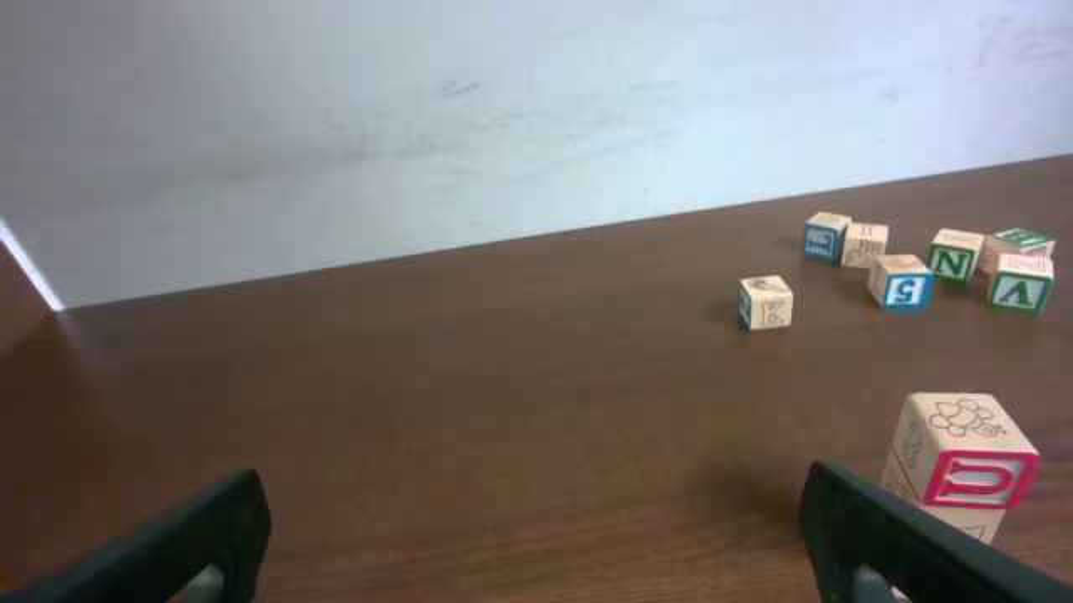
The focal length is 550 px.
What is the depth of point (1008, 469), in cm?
18.7
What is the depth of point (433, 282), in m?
0.562
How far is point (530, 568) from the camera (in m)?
0.271
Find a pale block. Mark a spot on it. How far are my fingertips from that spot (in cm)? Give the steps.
Where the fingertips would meet: pixel (532, 495), depth ≈ 9.5 cm
Pale block: pixel (765, 295), depth ≈ 39.9 cm
Ahead = object depth - fingertip depth = 39.9 - 9.5 = 30.4 cm
Right of the fingertips ≈ 16.8 cm
Down from the fingertips ≈ -3.9 cm
Straight-line distance = sqrt(ahead^2 + right^2 + down^2) = sqrt(30.4^2 + 16.8^2 + (-3.9)^2) = 35.0 cm
